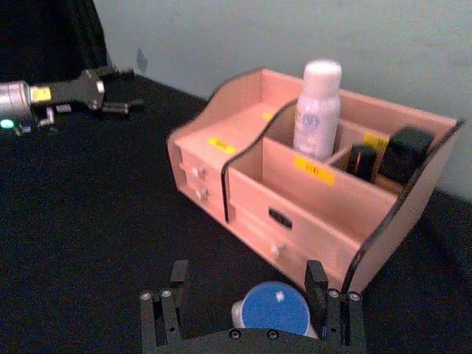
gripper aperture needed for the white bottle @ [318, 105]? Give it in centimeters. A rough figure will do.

4 centimeters

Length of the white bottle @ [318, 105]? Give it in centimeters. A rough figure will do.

10 centimeters

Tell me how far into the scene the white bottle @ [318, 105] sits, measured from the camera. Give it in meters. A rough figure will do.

0.28 meters

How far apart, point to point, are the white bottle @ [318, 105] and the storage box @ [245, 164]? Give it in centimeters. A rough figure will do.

11 centimeters

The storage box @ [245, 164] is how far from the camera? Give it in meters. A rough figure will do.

0.34 meters

